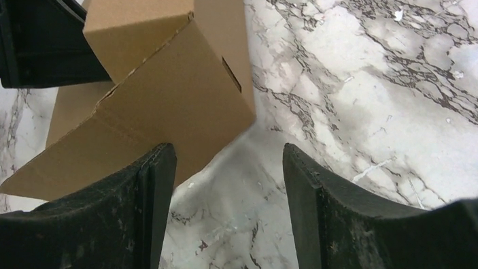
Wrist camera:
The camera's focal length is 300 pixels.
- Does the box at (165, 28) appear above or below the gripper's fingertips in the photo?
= above
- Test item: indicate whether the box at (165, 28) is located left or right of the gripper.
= left
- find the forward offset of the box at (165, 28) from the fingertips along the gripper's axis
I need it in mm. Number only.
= 19
